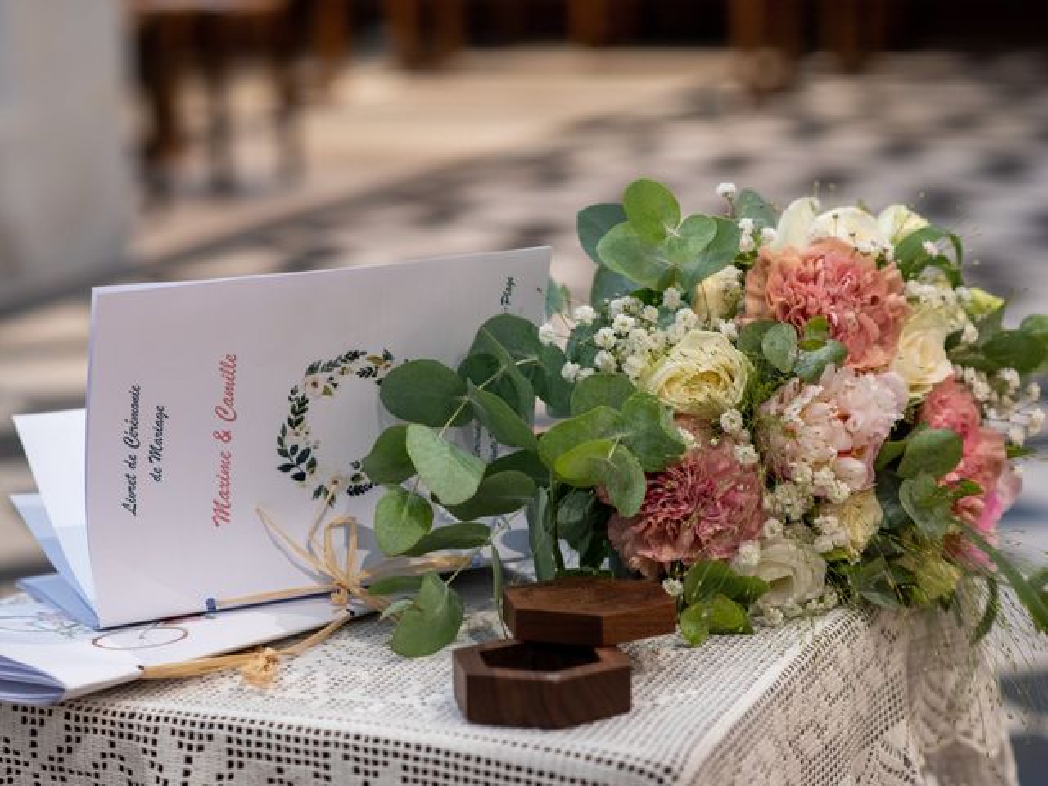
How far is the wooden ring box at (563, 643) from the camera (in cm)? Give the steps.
Endpoints: (456, 703), (673, 600)
Real span ≈ 9.1 cm
Apparent span = √((673 - 456)² + (703 - 600)²) = 240 px
Focal length ≈ 2140 px
Depth = focal length × real span / apparent span = 2140 × 9.1 / 240 = 81.1 cm
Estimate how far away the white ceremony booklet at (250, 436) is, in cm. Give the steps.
Endpoints: (99, 622), (547, 248)
Real span ≈ 24.2 cm
Apparent span = √((547 - 99)² + (622 - 248)²) = 584 px
Depth = focal length × real span / apparent span = 2140 × 24.2 / 584 = 88.7 cm
